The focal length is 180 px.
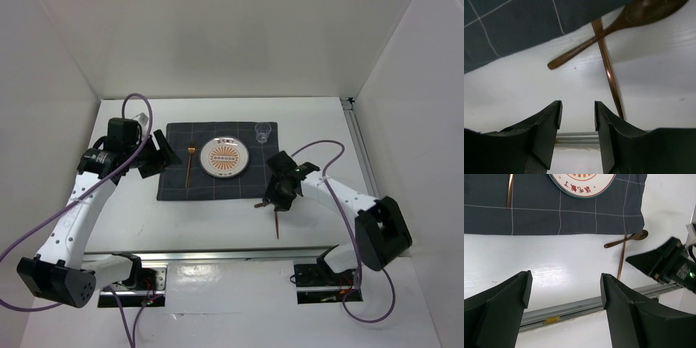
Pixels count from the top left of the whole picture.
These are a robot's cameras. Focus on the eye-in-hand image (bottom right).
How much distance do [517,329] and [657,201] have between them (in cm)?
57.1

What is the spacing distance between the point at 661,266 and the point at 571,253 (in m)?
0.20

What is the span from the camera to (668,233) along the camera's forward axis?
2.107 ft

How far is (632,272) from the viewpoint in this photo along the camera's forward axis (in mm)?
589

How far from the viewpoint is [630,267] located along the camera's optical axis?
576 mm

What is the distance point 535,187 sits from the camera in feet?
1.11

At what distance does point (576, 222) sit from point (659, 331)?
1.200 feet

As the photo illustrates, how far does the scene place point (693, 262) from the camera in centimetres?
38.0

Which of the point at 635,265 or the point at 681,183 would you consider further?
the point at 681,183

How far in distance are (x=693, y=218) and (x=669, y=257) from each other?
1.450ft

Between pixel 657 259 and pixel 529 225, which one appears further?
pixel 657 259

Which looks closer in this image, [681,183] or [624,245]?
[624,245]

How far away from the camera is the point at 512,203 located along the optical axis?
1.058 feet

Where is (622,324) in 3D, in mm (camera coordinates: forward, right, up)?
(96, 22, -33)

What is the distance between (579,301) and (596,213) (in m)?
0.23

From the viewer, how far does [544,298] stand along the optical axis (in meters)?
0.43

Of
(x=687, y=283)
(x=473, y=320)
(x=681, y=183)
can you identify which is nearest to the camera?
(x=473, y=320)

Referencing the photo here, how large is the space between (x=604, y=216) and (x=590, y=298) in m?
0.23

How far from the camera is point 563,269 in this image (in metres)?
0.43

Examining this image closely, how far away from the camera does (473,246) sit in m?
0.31

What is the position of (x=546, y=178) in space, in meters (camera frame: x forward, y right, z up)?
(0.345, -0.066, 0.160)

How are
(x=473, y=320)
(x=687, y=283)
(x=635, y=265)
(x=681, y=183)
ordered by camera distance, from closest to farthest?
(x=473, y=320) → (x=687, y=283) → (x=635, y=265) → (x=681, y=183)

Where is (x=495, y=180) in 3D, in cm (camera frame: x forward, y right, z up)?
(29.8, -14.5, 13.8)
